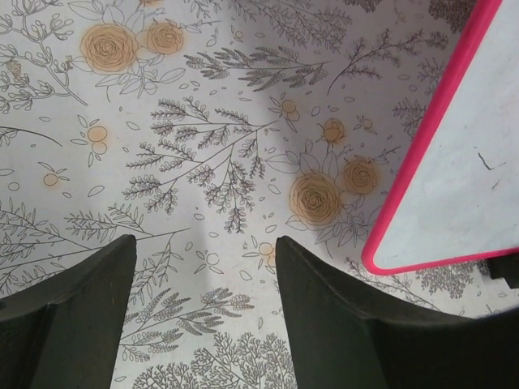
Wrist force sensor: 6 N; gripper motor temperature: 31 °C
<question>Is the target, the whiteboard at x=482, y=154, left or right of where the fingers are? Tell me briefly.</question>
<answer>In this image, the whiteboard at x=482, y=154 sits on the gripper's right.</answer>
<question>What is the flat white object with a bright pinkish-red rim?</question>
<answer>It looks like a small whiteboard.</answer>
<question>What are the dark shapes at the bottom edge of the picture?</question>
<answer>The gripper's fingers</answer>
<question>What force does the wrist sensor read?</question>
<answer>6 N</answer>
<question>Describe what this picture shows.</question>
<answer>Two dark gripper fingers hover over a pale surface printed with leafy sprigs and orange flowers, with a pink-edged white board at the right.</answer>
